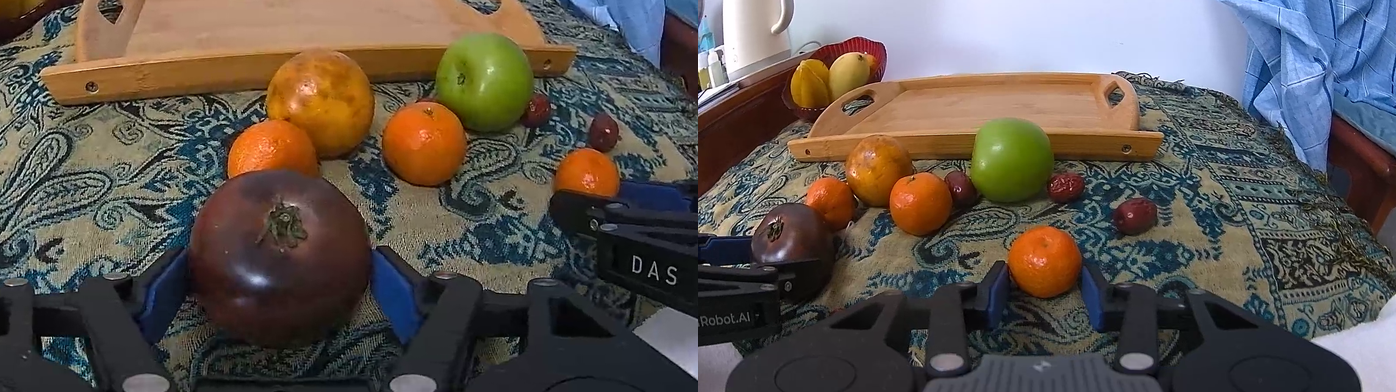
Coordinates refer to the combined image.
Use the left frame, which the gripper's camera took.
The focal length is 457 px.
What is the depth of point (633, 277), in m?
0.121
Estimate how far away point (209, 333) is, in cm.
15.1
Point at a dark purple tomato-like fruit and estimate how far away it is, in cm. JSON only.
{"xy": [278, 254], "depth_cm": 14.2}
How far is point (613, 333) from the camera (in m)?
0.064
